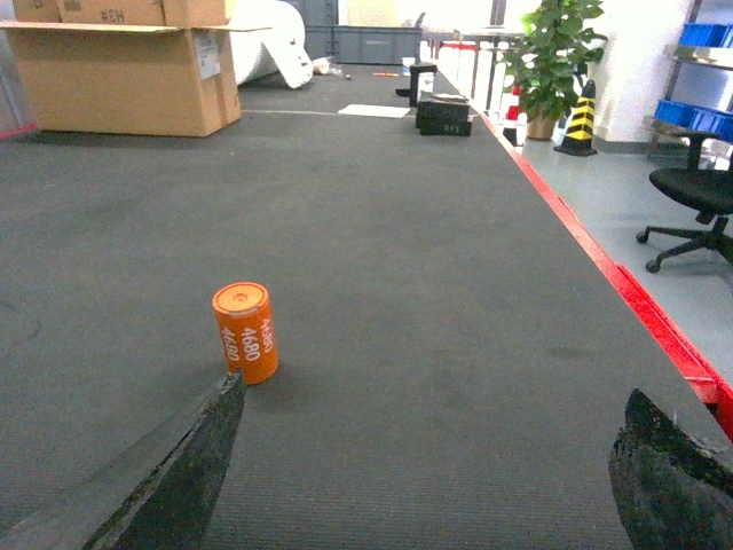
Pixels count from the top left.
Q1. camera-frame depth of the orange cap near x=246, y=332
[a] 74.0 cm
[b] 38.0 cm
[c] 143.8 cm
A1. [b] 38.0 cm

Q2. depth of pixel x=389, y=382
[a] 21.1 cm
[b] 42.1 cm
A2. [b] 42.1 cm

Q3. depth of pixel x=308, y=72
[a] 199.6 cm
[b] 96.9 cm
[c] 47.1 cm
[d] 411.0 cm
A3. [a] 199.6 cm

